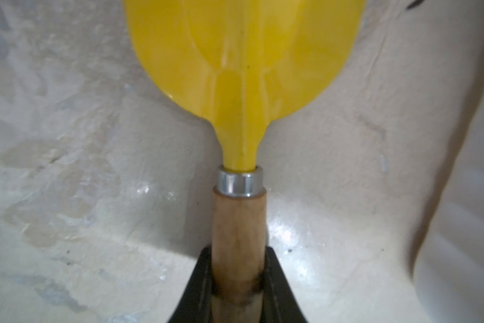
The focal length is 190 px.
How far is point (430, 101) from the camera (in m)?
0.076
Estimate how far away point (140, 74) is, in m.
0.067
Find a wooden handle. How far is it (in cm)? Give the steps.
Pixel: (240, 292)
Opposite edges: (211, 255), (264, 256)
Span in pixels = √((264 - 211)² + (256 - 255)²) = 53 px
Real span ≈ 2.0 cm
Depth = focal length × real span / span in pixels = 190 × 2.0 / 53 = 7.2 cm
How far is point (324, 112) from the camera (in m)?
0.075
